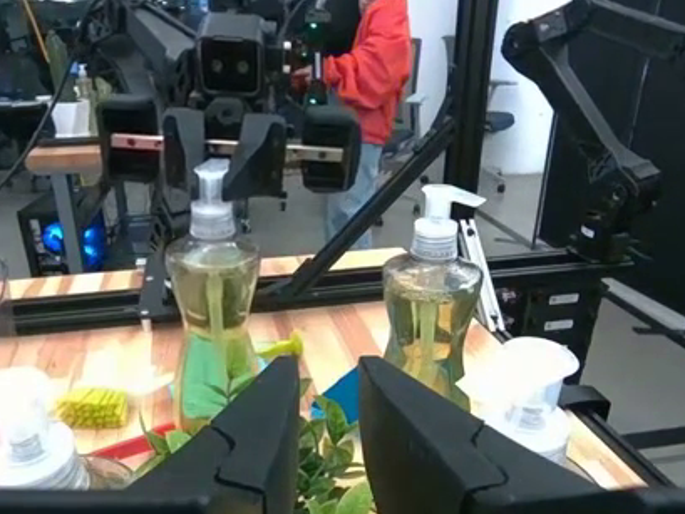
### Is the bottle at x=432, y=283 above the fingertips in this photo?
Yes.

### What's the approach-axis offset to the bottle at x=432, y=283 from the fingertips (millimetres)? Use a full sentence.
Only counting the approach direction, the bottle at x=432, y=283 is forward of the fingertip plane by 226 millimetres.

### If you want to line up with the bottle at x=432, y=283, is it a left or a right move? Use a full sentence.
With respect to the fingers, the bottle at x=432, y=283 is located on the right.

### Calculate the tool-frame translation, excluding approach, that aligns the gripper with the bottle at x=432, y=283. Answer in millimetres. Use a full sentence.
To center the bottle at x=432, y=283 on the tool axis, the gripper moves 84 millimetres right and 58 millimetres down.

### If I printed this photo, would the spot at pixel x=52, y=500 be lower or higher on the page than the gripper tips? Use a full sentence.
The spot at pixel x=52, y=500 is lower in the photo.

